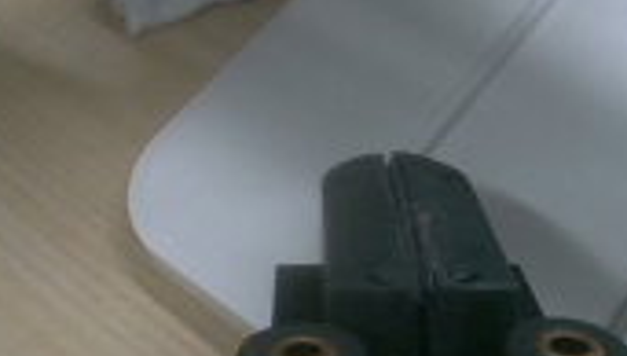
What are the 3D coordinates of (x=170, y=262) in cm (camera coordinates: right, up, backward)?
(-2.3, -1.4, -13.0)

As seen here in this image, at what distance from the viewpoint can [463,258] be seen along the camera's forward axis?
3.14 inches

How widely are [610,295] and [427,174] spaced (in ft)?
0.088

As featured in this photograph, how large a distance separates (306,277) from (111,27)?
93 millimetres

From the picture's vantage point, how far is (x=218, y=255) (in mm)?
122

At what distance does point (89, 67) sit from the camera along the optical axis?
157 mm

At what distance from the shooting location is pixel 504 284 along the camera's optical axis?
0.251 ft

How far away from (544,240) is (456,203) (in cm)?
1.8

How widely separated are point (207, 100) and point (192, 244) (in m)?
0.028

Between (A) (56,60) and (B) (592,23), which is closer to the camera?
(B) (592,23)

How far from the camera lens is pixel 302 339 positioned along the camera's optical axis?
73 mm

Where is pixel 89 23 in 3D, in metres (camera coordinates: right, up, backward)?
(-0.046, 0.031, -0.162)

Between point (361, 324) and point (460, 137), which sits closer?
point (361, 324)

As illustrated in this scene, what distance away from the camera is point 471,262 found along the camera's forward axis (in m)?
0.079

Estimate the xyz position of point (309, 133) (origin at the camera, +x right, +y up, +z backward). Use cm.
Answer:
(-0.1, 0.7, -12.4)

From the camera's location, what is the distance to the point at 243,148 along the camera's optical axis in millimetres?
126

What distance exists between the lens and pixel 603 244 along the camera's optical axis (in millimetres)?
100

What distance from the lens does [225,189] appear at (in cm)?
12.1

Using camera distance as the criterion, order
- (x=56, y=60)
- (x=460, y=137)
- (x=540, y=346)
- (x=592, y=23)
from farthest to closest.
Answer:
(x=56, y=60) → (x=592, y=23) → (x=460, y=137) → (x=540, y=346)

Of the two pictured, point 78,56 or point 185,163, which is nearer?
point 185,163

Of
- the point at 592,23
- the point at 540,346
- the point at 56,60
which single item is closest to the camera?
the point at 540,346

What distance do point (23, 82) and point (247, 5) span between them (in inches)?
1.84
